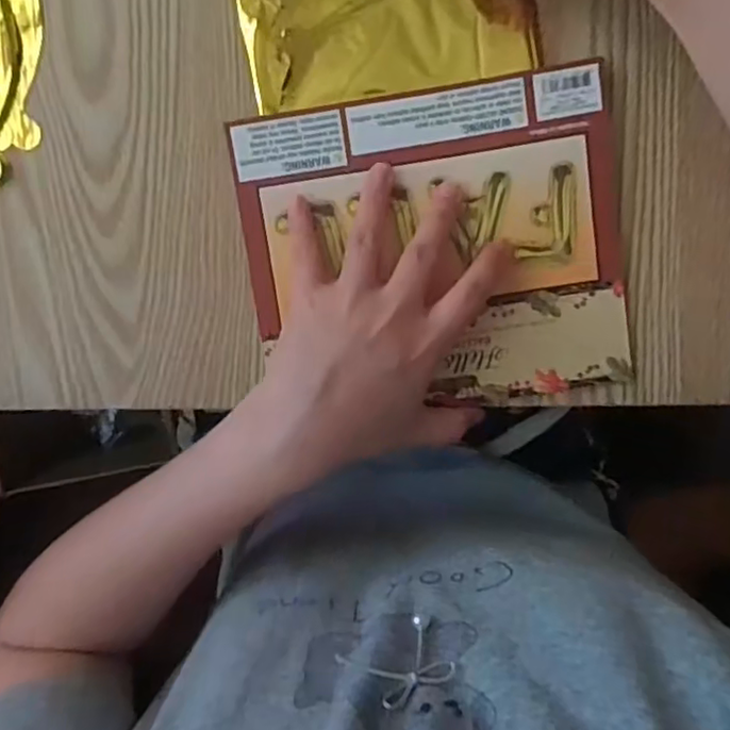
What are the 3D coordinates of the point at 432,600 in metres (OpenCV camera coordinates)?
(0.031, 0.107, 0.306)

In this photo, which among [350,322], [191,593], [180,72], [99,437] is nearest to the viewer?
[350,322]

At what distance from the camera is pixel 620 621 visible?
0.898 ft

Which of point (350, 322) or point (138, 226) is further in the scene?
point (138, 226)

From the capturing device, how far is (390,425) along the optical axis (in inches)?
12.68

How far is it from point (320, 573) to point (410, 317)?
13.8 centimetres

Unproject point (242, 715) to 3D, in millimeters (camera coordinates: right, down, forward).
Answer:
(-48, 138, 265)

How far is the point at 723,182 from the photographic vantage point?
351mm

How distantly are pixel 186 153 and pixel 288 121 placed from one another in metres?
0.056

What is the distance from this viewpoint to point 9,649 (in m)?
0.343

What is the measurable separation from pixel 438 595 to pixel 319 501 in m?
0.129

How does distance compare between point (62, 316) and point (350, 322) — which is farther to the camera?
point (62, 316)

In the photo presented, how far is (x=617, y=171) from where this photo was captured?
349 mm

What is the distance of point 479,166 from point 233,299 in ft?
0.483

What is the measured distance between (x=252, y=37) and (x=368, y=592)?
0.281 meters

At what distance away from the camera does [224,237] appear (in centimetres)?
36.1

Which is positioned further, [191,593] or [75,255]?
[191,593]

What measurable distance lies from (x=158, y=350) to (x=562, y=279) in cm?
22.1

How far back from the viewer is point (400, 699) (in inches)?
10.28

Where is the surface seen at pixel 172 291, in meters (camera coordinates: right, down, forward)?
(-0.104, -0.040, 0.367)

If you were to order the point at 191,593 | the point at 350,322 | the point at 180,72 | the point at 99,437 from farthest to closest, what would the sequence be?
1. the point at 99,437
2. the point at 191,593
3. the point at 180,72
4. the point at 350,322

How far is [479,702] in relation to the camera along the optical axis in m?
0.260

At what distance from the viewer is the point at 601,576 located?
0.303m
